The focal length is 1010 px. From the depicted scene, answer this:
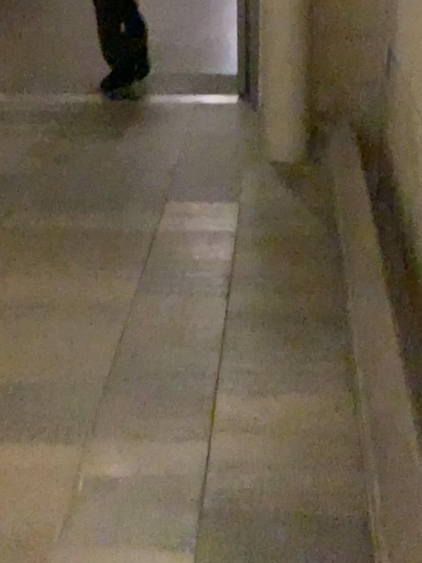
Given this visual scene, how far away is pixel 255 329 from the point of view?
10.0ft

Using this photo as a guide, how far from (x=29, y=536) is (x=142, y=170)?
238 centimetres

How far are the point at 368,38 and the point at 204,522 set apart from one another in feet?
9.67

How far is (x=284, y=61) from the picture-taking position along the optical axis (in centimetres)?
423

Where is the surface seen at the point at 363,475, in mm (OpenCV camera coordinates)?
(352, 443, 2390)

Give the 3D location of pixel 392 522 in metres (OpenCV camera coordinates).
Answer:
(0.38, 0.51, 2.22)

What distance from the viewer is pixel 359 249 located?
3.43m

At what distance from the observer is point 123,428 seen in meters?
2.59

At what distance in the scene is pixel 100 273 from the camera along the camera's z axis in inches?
136

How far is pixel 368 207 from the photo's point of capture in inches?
152

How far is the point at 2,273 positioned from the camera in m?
3.45

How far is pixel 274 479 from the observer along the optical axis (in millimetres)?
2385

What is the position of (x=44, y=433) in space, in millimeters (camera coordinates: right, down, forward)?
(-417, 376, 2574)

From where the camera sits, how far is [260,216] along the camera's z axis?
3853 mm
